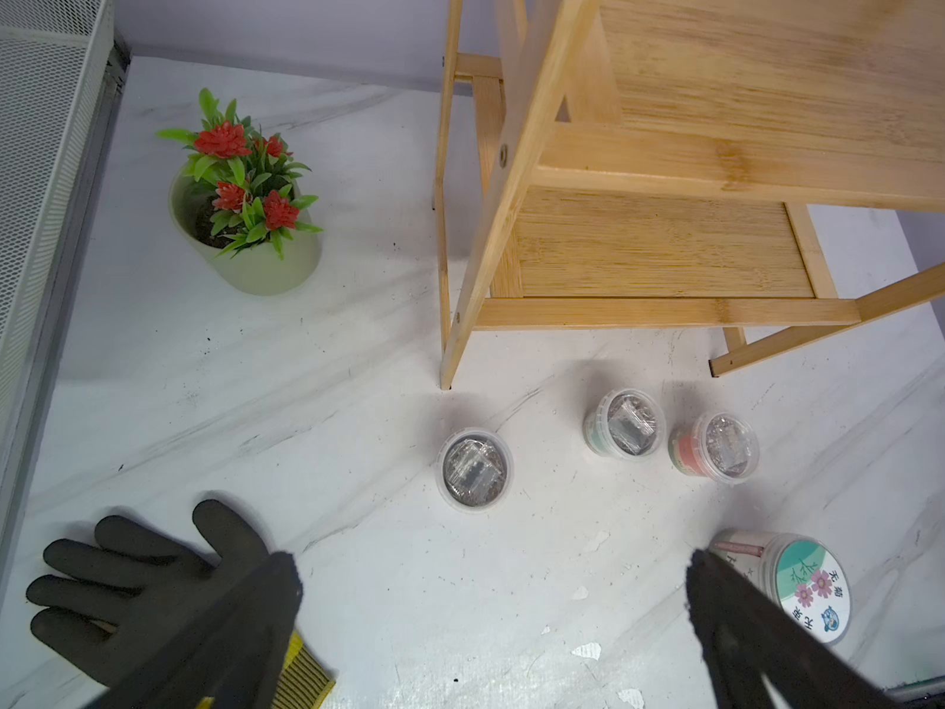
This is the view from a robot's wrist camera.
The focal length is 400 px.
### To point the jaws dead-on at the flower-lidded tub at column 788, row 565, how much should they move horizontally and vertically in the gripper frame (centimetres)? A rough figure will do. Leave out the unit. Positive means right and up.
26, -24

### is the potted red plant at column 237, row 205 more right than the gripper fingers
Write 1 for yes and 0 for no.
0

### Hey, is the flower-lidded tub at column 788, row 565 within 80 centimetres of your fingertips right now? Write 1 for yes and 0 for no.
1

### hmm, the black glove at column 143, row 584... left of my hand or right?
left

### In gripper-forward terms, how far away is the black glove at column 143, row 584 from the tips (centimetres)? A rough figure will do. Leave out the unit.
14

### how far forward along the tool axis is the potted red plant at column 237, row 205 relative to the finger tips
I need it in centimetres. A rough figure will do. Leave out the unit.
27

